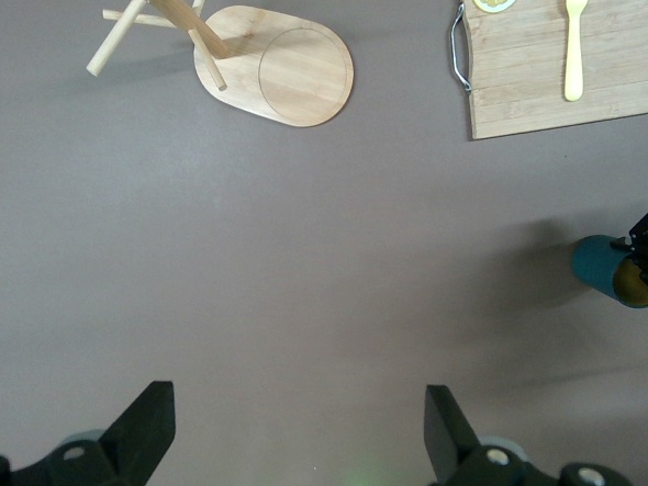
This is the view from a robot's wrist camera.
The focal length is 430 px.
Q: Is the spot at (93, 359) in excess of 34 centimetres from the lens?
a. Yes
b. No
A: a.
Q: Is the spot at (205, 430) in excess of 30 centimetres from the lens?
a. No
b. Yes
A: b.
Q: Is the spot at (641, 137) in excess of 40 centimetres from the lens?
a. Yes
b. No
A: a.
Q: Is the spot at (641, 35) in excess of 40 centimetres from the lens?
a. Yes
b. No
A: a.
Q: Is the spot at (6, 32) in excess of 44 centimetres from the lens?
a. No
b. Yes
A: b.
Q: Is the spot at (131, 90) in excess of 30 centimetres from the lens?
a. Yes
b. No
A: a.
